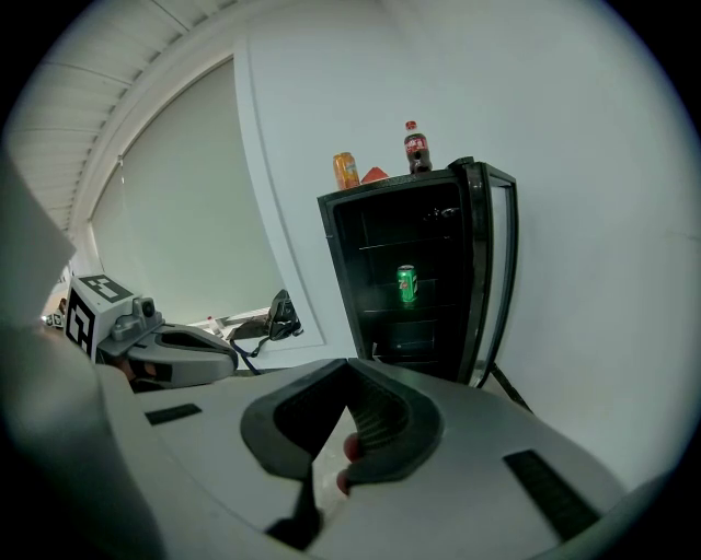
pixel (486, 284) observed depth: 32.6 centimetres
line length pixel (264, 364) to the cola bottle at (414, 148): 150.9 centimetres
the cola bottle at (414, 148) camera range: 34.8 centimetres
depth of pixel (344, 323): 94.1 centimetres
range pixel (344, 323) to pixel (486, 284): 75.2 centimetres
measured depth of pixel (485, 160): 49.4 centimetres
